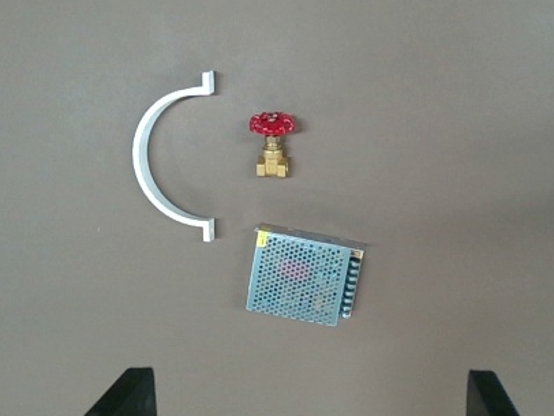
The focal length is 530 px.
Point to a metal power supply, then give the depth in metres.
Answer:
[303, 276], 0.631 metres

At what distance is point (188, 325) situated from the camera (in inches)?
27.40

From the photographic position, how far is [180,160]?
65.7 cm

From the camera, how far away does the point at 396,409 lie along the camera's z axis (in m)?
0.674

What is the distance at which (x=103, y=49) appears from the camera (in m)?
0.646

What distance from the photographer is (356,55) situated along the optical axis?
0.601m

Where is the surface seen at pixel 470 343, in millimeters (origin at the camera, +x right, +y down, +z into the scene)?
(243, 170, 642)

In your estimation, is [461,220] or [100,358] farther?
[100,358]

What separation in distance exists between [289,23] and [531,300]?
443mm

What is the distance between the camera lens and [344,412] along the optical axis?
2.250 feet

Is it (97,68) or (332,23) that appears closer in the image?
(332,23)

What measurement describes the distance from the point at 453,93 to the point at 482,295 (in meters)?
0.249

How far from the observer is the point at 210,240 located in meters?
0.654

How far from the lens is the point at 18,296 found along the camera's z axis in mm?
724

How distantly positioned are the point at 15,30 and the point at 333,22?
14.75 inches

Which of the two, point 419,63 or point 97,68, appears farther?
point 97,68

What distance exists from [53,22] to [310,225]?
38.4cm

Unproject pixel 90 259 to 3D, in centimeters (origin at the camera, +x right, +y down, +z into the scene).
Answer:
(-23.2, 6.5, 69.9)
